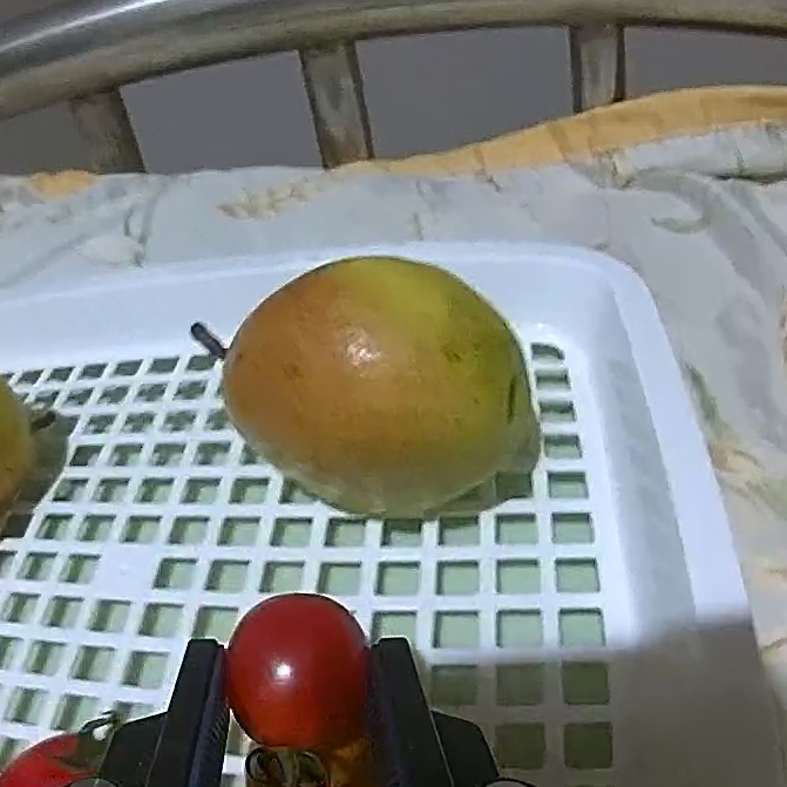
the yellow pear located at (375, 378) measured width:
7.1 centimeters
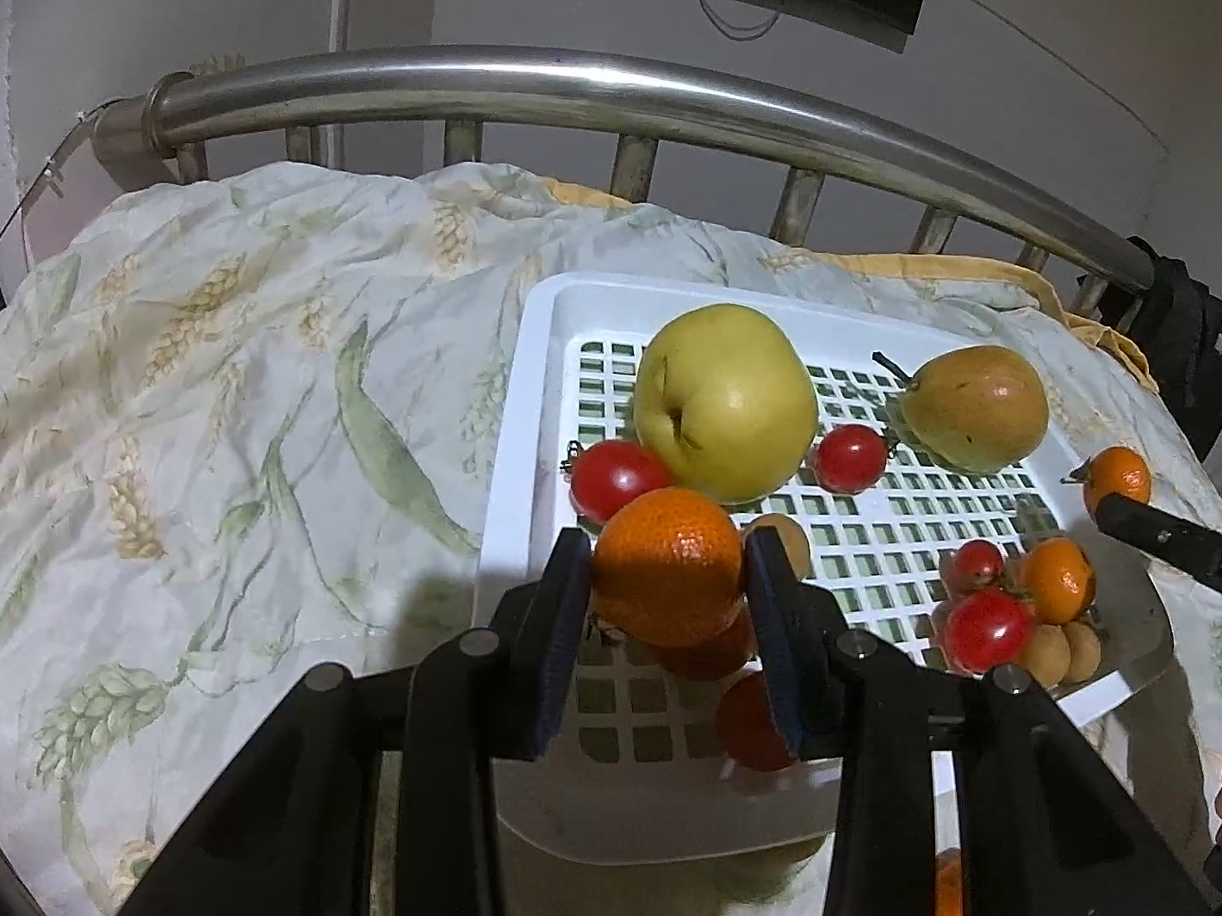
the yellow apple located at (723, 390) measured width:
6.8 centimeters
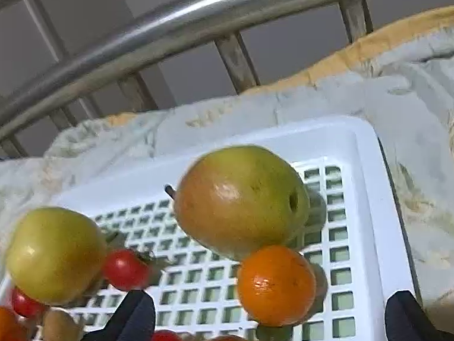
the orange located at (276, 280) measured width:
3.7 centimeters
